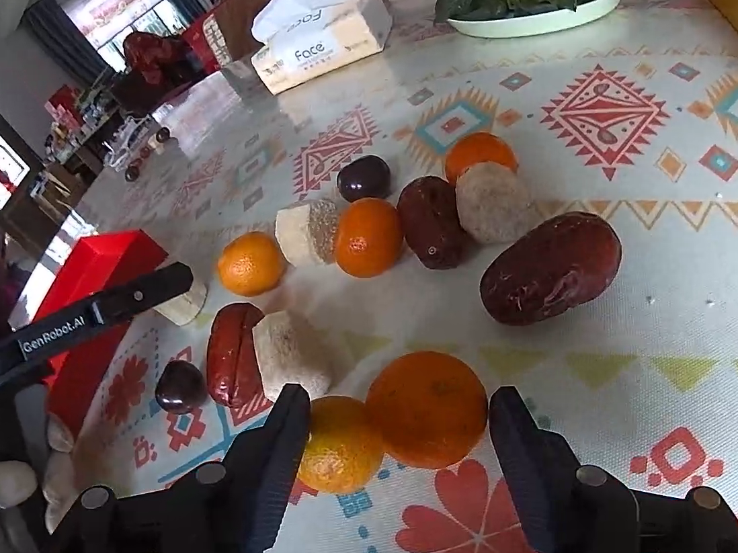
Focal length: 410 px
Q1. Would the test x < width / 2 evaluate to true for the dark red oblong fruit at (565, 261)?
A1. No

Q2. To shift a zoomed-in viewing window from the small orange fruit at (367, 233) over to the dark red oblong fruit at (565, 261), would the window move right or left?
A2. Right

